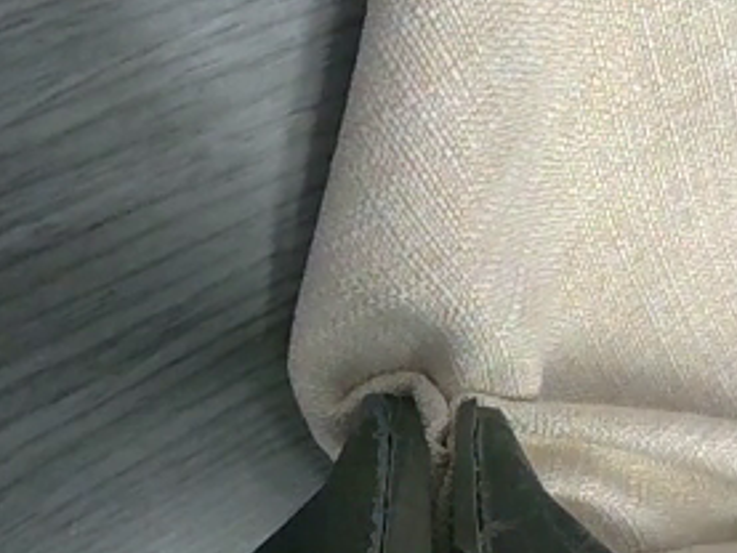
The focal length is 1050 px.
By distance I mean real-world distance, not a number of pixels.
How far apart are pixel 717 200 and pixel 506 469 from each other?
85mm

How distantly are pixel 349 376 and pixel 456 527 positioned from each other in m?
0.052

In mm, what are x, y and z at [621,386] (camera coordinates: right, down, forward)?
(44, 19, 176)

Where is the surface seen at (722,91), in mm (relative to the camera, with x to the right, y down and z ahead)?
(58, -30, 166)

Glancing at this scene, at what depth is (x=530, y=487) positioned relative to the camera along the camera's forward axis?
0.103 m

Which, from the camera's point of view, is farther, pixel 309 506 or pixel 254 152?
pixel 254 152

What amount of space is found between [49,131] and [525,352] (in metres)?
0.076

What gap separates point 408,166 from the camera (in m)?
0.136

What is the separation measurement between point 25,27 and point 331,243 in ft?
0.149

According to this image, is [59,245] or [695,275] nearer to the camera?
[59,245]

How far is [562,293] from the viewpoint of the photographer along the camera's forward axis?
163mm

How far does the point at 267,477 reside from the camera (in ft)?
0.504

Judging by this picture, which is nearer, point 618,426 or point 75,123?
point 75,123

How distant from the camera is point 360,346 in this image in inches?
5.63

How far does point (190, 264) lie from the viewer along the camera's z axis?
134 millimetres

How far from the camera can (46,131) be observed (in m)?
0.119

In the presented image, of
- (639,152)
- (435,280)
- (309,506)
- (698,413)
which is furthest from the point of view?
(698,413)

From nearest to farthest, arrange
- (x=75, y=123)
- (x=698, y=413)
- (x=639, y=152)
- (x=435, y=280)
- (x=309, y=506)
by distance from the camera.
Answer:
1. (x=309, y=506)
2. (x=75, y=123)
3. (x=435, y=280)
4. (x=639, y=152)
5. (x=698, y=413)

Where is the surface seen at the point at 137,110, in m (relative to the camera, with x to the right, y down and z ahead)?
(-0.026, -0.019, 0.123)

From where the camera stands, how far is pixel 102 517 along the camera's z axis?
5.62 inches

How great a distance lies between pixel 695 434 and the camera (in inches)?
7.02

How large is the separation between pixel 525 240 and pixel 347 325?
3.1 centimetres
